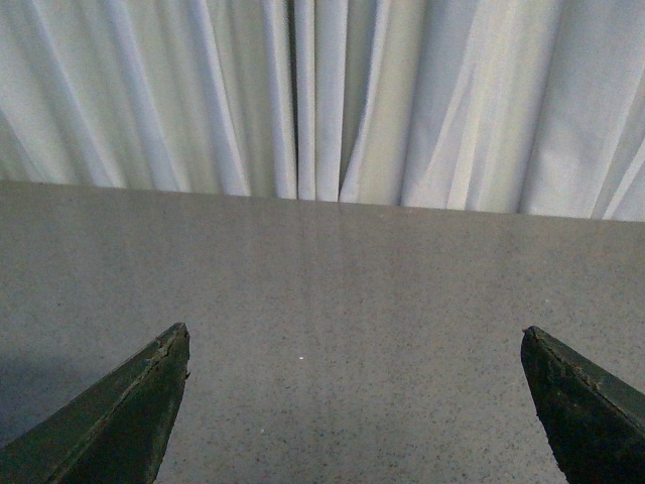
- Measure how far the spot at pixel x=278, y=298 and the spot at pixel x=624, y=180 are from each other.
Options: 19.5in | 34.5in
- 19.5in
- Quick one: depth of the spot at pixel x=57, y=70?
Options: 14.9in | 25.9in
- 25.9in
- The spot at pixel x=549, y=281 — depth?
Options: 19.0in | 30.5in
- 19.0in
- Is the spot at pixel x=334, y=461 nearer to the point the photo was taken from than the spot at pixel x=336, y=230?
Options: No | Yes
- Yes
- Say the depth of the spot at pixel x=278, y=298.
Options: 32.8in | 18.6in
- 18.6in
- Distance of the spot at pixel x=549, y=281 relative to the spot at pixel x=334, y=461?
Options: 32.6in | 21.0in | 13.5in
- 13.5in
